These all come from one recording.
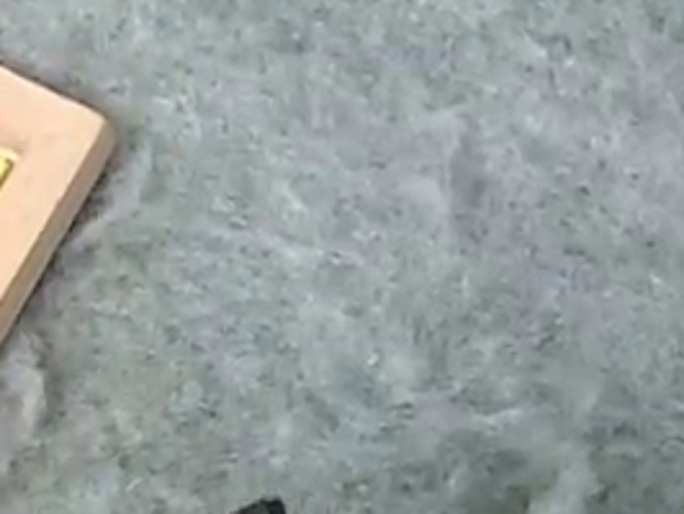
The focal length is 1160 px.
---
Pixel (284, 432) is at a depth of 192 millimetres.
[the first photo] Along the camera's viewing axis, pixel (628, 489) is 189 millimetres out.
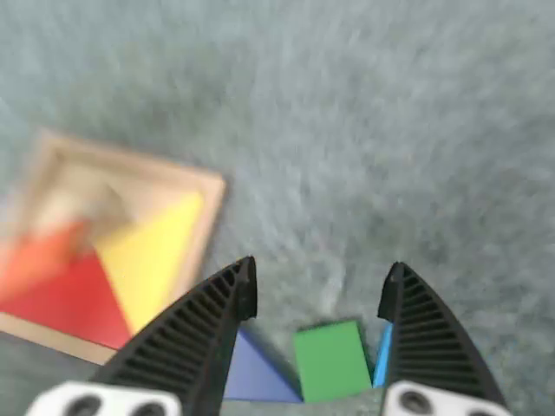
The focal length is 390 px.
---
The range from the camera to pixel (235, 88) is 268 millimetres.
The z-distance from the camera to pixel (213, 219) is 251 millimetres.
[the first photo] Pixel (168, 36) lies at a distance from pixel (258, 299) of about 52 millimetres.
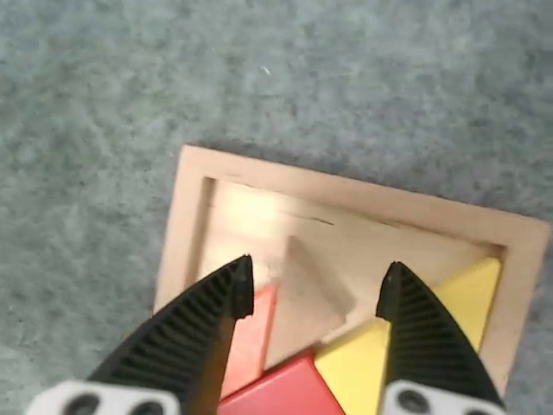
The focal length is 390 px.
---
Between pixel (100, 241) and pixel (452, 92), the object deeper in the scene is pixel (100, 241).
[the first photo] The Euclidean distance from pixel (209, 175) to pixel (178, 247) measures 14 millimetres.
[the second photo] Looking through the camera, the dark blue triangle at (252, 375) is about 224 millimetres away.
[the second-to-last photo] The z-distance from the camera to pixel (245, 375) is 224 millimetres.
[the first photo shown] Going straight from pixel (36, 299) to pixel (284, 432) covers 49 millimetres.
